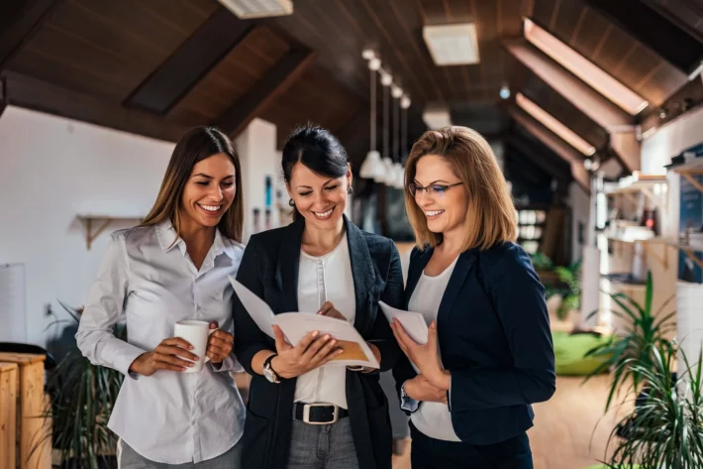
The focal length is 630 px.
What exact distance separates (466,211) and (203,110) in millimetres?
5268

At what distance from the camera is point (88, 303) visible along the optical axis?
1.75m

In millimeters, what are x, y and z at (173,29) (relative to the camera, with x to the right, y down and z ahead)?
(-1338, -1543, 4773)

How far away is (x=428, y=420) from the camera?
62.1 inches

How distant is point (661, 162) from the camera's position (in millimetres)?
5332

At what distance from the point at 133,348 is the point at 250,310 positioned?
0.37m

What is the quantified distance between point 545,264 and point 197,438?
11156mm

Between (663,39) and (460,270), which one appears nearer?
(460,270)

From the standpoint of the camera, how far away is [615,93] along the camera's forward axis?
6156mm

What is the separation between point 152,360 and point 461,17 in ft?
13.9

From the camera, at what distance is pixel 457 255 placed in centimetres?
159

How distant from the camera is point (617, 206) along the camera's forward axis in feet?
24.7

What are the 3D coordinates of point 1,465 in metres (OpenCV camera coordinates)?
(-1.48, 0.97, 2.68)

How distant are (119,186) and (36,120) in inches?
42.3

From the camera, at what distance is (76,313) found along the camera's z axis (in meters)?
3.99

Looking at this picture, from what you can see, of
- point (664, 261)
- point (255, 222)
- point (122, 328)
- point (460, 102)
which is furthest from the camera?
point (460, 102)

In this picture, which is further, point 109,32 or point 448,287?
point 109,32

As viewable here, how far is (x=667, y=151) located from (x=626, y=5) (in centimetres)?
162

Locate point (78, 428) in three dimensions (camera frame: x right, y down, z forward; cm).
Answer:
(-123, 88, 287)

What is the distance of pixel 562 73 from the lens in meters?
6.12

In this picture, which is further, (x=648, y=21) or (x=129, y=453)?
(x=648, y=21)

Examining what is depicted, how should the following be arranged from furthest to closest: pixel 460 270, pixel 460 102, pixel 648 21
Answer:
pixel 460 102, pixel 648 21, pixel 460 270

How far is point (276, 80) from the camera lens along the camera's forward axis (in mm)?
6496
